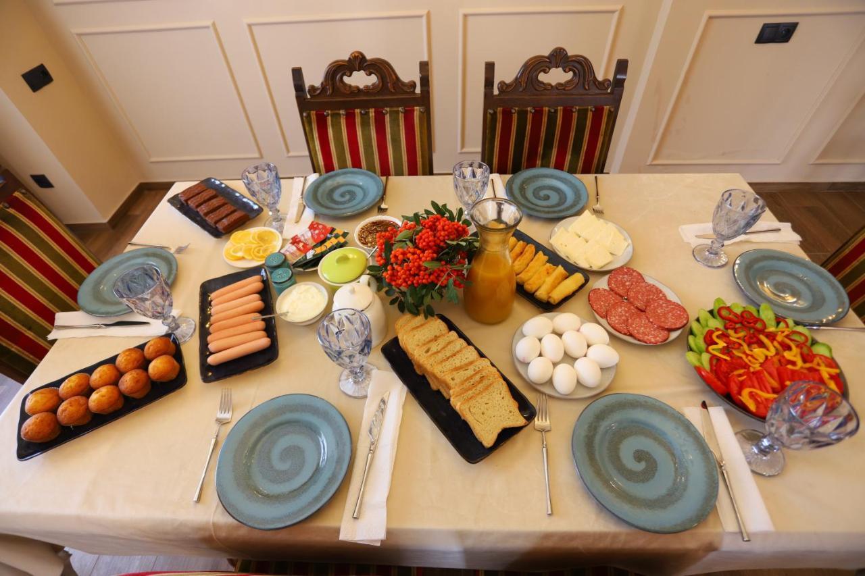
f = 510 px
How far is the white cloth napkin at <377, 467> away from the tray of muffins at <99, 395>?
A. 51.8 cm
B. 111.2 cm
A. 51.8 cm

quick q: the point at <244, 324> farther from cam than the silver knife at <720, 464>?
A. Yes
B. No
A. Yes

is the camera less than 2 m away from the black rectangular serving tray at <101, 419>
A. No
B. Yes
B. Yes

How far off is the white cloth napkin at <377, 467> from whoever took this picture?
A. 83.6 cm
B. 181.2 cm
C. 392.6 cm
A. 83.6 cm

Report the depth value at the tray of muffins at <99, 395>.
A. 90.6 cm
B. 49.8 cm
A. 90.6 cm

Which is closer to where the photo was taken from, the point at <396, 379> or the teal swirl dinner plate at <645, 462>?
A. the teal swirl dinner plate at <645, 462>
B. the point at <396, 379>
A. the teal swirl dinner plate at <645, 462>

